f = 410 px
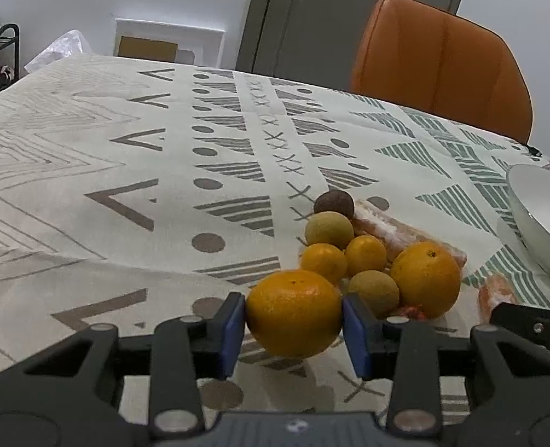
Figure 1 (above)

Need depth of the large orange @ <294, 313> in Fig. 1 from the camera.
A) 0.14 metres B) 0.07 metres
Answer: A
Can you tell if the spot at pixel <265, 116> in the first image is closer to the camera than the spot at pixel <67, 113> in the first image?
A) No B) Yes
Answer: A
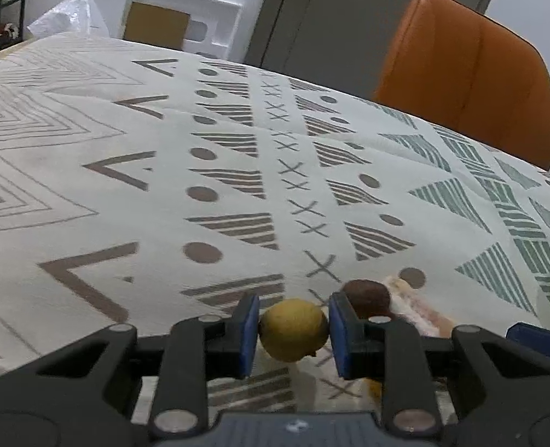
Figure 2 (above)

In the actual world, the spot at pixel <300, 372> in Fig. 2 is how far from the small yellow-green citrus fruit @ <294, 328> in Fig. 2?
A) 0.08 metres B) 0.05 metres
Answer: B
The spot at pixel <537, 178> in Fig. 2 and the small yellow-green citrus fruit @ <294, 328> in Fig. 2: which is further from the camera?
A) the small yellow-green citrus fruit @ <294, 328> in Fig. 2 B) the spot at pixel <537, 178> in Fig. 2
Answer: B
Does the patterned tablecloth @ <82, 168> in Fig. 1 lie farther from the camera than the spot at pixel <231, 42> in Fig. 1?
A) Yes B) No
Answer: B
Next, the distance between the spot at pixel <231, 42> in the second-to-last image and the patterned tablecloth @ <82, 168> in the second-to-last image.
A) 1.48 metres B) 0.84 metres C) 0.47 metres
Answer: A
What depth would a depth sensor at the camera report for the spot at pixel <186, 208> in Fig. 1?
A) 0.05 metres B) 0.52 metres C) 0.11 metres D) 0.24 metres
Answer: D
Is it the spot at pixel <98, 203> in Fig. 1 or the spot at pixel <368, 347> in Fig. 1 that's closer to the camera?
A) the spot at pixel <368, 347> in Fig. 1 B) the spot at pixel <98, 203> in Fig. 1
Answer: A
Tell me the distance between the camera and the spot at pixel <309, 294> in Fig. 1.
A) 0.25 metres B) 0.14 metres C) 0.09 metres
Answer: B
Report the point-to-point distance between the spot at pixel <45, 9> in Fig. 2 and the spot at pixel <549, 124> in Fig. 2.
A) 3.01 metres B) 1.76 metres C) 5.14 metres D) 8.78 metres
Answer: B
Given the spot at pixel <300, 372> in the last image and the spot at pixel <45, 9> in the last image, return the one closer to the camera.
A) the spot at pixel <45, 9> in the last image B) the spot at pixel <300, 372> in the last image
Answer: B
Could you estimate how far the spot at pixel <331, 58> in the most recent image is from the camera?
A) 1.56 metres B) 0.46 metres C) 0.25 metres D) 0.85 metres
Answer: A
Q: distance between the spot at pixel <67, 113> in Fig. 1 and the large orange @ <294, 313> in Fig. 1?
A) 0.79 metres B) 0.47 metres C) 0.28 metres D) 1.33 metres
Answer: C
